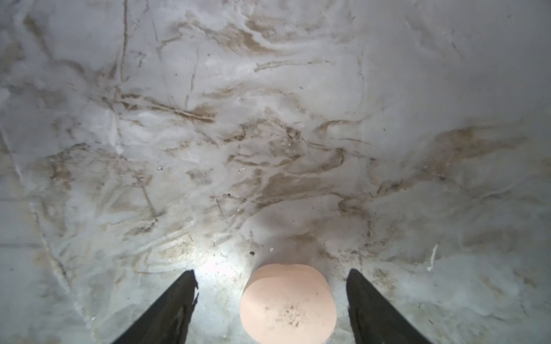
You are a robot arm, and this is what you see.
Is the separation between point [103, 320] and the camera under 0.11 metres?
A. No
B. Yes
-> A.
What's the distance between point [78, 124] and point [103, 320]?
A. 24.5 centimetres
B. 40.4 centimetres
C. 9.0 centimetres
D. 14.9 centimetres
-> D.
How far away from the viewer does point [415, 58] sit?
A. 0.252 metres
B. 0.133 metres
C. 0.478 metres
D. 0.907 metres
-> B.
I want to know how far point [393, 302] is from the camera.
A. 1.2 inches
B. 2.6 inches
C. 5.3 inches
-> C.
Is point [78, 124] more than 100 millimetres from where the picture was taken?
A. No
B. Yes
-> B.
